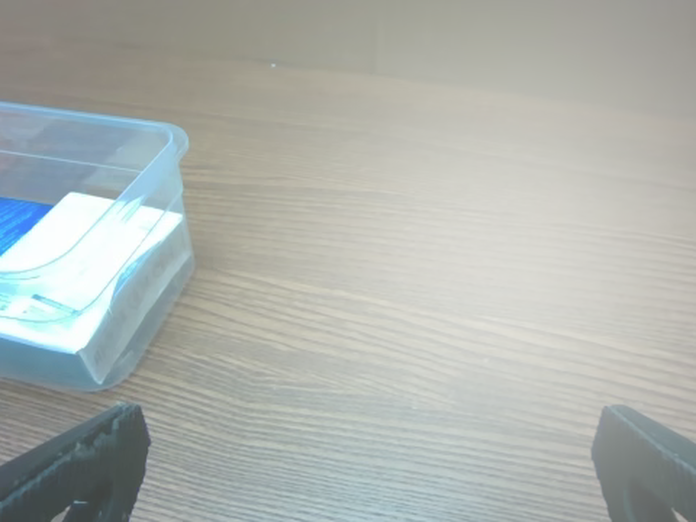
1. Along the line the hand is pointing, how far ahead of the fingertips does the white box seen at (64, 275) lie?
about 12cm
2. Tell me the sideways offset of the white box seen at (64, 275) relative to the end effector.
left: 14cm
